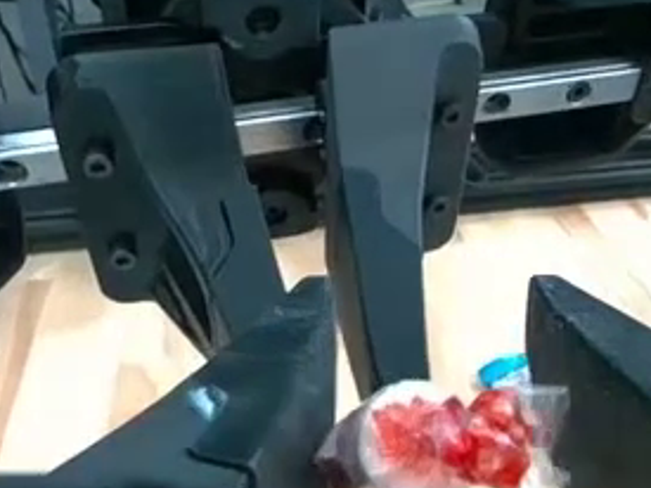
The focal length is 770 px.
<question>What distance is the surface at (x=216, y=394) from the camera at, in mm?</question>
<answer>72 millimetres</answer>
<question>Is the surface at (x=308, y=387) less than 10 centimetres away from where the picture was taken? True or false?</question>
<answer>true</answer>
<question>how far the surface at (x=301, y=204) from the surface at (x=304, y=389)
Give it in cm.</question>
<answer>10.1 centimetres</answer>
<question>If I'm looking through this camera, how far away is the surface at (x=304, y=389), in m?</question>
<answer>0.077 metres</answer>
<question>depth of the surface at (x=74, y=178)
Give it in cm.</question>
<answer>13.8 centimetres</answer>
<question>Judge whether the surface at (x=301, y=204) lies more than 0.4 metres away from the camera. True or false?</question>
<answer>false</answer>
